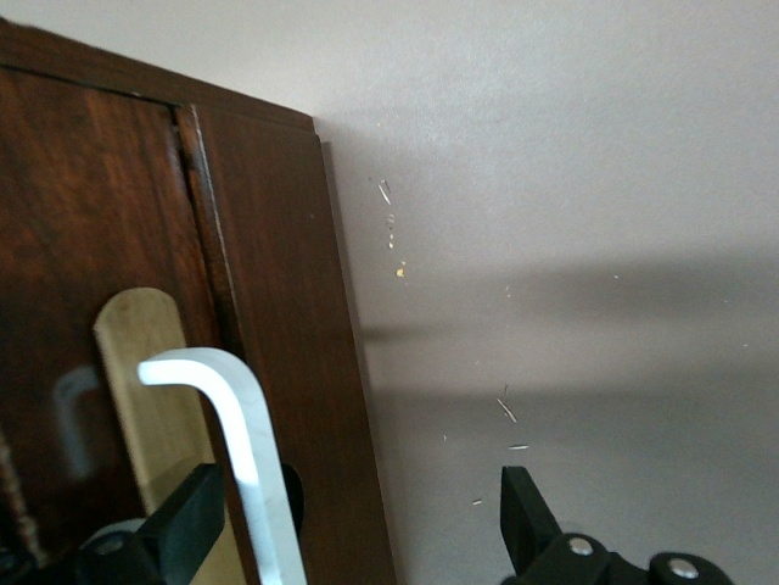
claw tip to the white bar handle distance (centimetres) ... 4.7
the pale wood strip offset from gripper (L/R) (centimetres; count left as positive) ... +6.5
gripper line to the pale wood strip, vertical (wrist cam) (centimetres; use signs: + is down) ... -5.6
